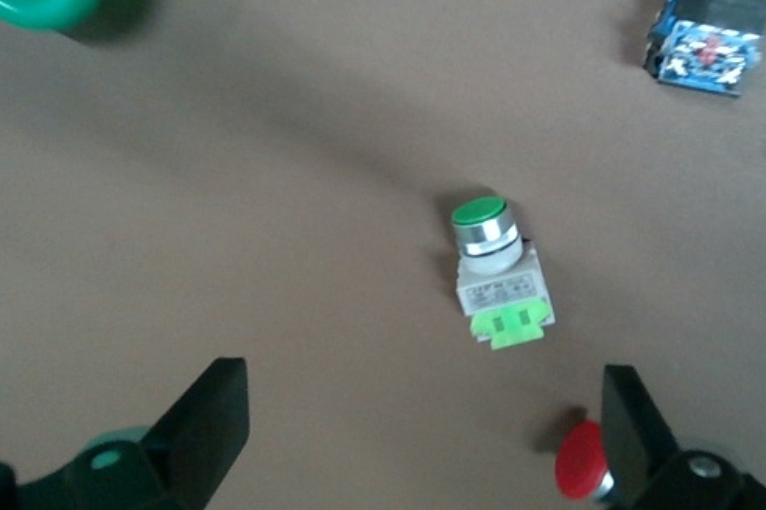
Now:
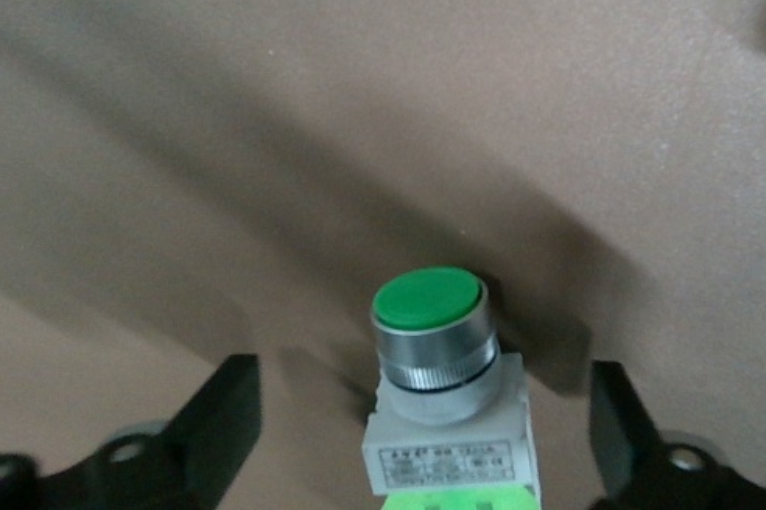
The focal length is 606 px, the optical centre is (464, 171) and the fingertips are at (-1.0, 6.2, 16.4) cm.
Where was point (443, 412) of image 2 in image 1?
[495, 265]
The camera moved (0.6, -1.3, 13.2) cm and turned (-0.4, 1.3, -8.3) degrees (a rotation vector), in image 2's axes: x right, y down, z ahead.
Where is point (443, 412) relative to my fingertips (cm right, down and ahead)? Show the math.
Match in image 1: (495, 265)
Lens distortion: small
With the camera's turn undone = (495, 265) rotated by (0.4, -1.3, 8.3) degrees = (468, 263)
Disparity in y = 263 - 412 = -149 px
Pixels from centre = 263 - 171 = 92 px
Depth = (focal length × move down - pixels from centre × move ahead) / disparity = (606 × (-1.3) - 92 × 13.2) / (-149) = (-787.8 - 1214.4) / (-149) = -2002.2 / (-149) = 13.4 cm
Right of the camera = (x - centre x) × depth / focal length = (443 - 464) × 13.4 / 606 = -0.5 cm
Down from the camera = (y - centre y) × depth / focal length = (412 - 171) × 13.4 / 606 = 5.3 cm
Offset = (right, down, depth) - fingertips = (-0.5, 5.3, 13.4) - (-1.0, 6.2, 16.4) = (0.5, -0.9, -3.0) cm
Would closing now pinch that exact spot? maybe
